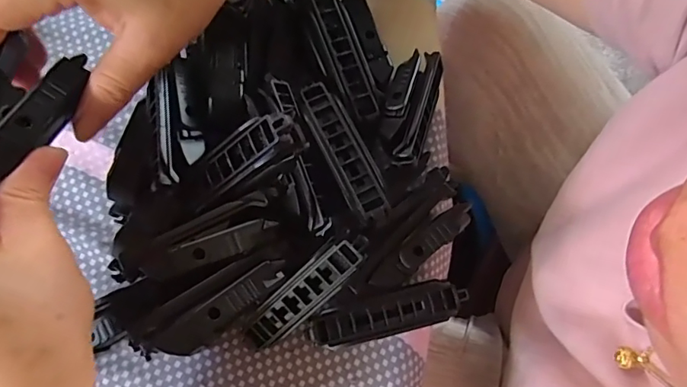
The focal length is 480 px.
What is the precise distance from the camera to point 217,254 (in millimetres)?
217

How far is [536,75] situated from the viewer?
375 mm

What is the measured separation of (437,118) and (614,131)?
0.104m

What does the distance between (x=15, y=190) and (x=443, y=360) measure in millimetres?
288

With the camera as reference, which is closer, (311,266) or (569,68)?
(311,266)

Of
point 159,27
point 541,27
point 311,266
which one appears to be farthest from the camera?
point 541,27

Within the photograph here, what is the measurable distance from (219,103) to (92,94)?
0.056 m

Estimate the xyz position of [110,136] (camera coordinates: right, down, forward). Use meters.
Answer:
(-0.130, -0.032, 0.270)

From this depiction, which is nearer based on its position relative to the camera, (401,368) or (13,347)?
(13,347)

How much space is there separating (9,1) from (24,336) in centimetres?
12.3

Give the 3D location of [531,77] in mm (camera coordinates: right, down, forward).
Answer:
(145, -90, 376)

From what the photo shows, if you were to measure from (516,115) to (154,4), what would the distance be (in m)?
0.290

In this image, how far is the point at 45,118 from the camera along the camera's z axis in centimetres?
19.8

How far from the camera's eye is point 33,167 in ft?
0.643

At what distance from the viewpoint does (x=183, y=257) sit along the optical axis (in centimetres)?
21.9

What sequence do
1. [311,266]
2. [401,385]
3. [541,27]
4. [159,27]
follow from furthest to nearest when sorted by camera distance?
[541,27]
[401,385]
[311,266]
[159,27]

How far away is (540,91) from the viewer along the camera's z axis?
0.380 m

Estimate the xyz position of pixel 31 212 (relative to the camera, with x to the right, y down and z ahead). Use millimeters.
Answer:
(-122, 8, 189)

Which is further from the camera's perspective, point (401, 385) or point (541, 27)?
point (541, 27)

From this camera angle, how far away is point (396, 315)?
9.47 inches

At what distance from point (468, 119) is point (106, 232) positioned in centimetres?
28.6

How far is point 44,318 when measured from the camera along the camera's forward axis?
0.545 ft

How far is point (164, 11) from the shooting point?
201 mm
